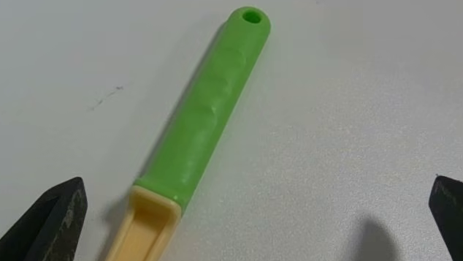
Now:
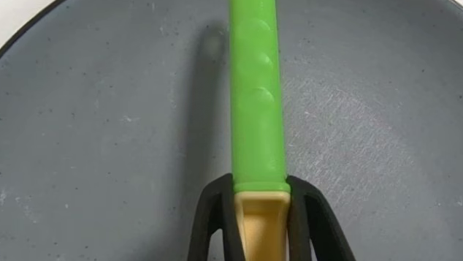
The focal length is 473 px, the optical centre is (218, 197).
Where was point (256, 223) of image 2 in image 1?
moved
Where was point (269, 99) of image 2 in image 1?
moved
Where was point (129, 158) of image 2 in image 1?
out of view
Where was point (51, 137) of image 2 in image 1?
out of view
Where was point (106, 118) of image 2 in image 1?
out of view
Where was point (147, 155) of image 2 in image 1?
out of view
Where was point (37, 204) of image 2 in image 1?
out of view
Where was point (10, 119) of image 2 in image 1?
out of view
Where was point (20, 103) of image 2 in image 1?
out of view
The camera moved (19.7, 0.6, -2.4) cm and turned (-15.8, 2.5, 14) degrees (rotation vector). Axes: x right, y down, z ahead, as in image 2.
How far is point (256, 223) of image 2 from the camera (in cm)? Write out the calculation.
Same point in image 1: it moved, so can't triangulate
Estimated depth ~ 11.5 cm
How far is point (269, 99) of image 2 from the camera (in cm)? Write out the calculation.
Same point in image 1: it moved, so can't triangulate
Estimated depth ~ 12.2 cm
